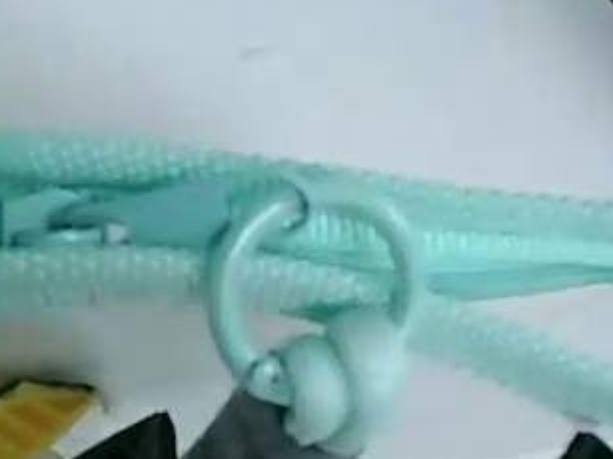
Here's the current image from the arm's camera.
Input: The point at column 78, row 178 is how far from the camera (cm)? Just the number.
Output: 11.8
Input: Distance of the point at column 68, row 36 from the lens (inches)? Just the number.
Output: 14.0
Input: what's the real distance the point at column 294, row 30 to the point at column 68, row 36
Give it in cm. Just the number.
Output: 9.6
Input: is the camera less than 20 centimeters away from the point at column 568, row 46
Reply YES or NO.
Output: NO
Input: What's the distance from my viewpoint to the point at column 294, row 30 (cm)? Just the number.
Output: 39.5
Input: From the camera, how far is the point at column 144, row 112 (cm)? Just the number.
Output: 35.1
